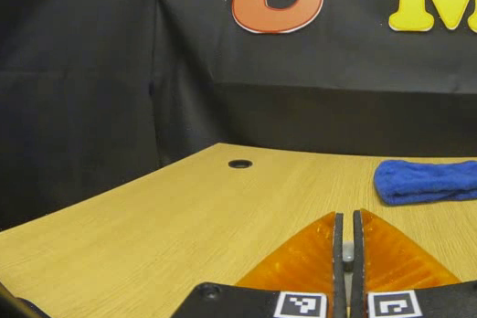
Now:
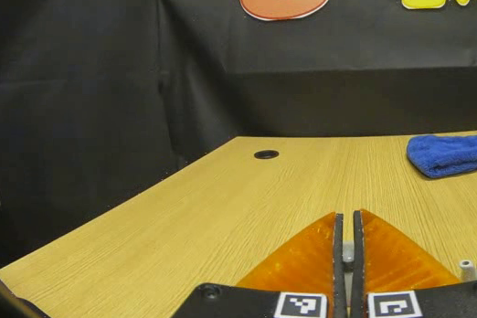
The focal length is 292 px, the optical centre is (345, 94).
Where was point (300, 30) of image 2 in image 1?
[286, 45]
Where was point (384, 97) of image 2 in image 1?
[361, 117]
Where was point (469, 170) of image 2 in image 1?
[429, 200]
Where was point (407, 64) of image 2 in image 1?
[387, 86]
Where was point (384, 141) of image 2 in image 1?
[356, 161]
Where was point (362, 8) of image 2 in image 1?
[348, 27]
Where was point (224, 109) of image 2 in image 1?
[209, 115]
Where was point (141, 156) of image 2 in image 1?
[126, 153]
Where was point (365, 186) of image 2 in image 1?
[326, 206]
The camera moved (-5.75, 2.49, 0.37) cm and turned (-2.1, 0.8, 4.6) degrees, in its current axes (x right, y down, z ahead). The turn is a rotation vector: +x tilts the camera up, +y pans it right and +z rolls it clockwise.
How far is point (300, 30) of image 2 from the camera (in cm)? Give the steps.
Match in image 1: (286, 45)
Lens distortion: too large to triangulate
Depth: about 69.6 cm
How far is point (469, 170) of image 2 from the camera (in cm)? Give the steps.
Match in image 1: (429, 200)
Lens distortion: too large to triangulate
Depth: about 42.5 cm
